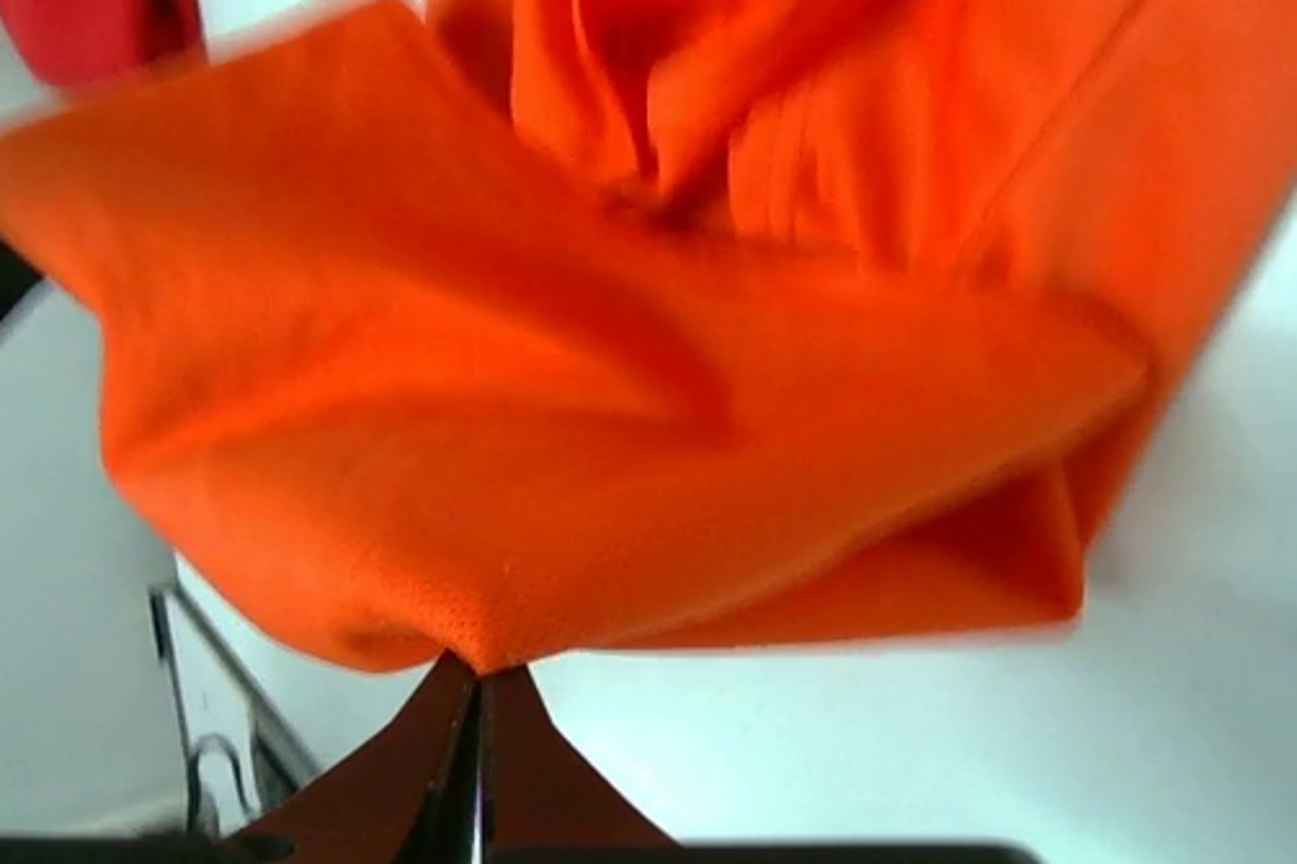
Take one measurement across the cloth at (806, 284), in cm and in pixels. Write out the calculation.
True size ≈ 24.3 cm
Edges: (65, 284), (1233, 284)
Apparent size = 1233 − 65 = 1168 px
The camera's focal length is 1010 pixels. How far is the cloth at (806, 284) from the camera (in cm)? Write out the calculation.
Distance from the camera = focal length × true size ÷ apparent size = 1010 × 24.3 ÷ 1168 = 21.0 cm
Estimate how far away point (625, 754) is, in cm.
39.4
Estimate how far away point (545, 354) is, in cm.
20.8
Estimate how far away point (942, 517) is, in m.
0.213
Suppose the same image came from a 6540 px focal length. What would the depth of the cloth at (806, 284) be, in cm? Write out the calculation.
Distance from the camera = focal length × true size ÷ apparent size = 6540 × 24.3 ÷ 1168 = 136.1 cm
